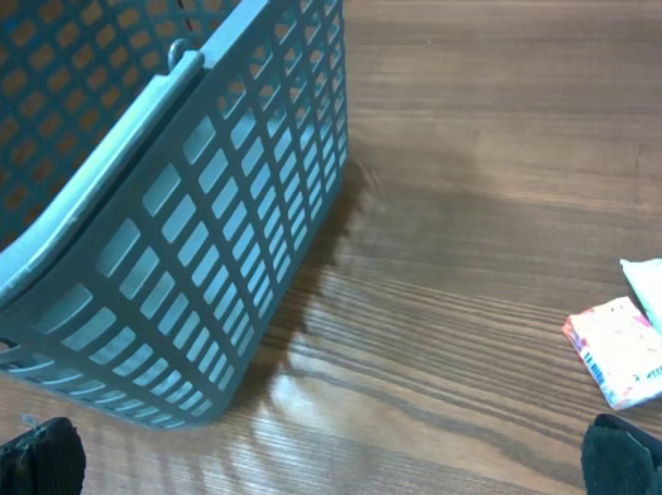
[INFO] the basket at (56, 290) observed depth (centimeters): 20
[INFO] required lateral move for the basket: left
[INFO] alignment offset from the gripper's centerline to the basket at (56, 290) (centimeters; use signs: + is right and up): (-11, -2)
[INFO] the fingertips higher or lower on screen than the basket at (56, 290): lower
